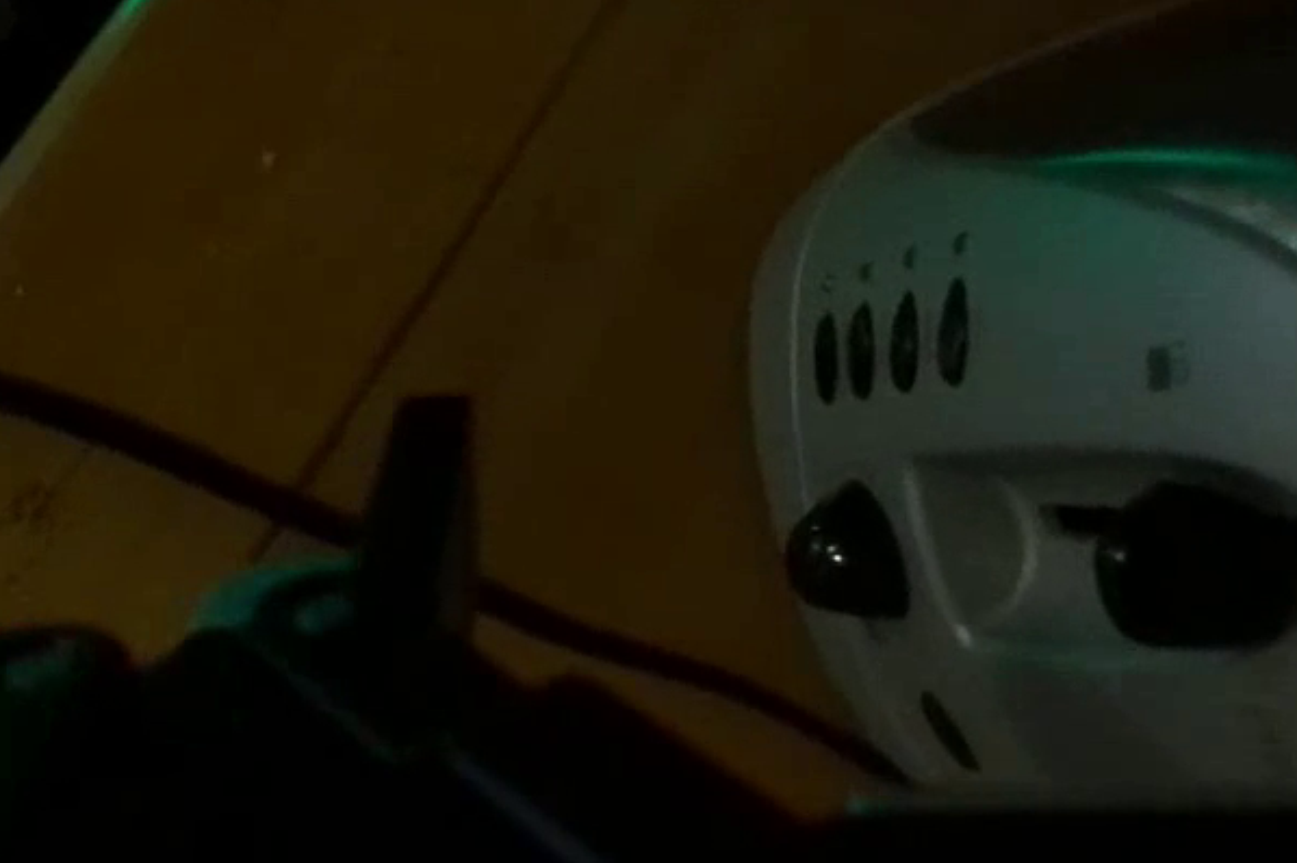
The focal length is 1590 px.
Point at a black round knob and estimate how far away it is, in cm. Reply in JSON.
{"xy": [853, 554], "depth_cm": 27.3}
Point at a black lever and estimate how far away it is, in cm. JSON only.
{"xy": [1198, 564], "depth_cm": 19.7}
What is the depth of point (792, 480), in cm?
30.7
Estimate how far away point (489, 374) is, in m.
0.33
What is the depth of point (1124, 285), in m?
0.21
